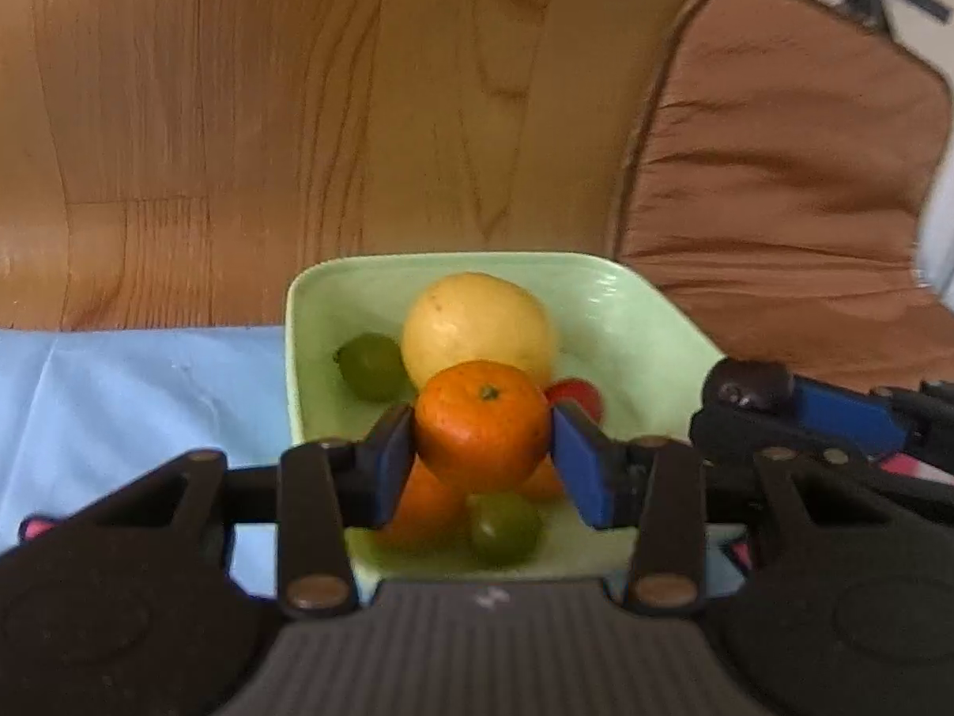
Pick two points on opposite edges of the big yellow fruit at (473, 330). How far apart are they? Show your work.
Real size ≈ 6.2 cm
Endpoints: (401, 332), (553, 329)
Apparent size = √((553 − 401)² + (332 − 329)²) = 152 px
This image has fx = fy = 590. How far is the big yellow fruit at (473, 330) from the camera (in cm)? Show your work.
Depth = focal length × real size / apparent size = 590 × 6.2 / 152 = 24.1 cm
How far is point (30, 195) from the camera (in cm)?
25.9
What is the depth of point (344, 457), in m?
0.105
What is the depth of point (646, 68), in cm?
33.1
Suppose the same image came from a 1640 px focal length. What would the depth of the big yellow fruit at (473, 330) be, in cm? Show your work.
Depth = focal length × real size / apparent size = 1640 × 6.2 / 152 = 66.9 cm
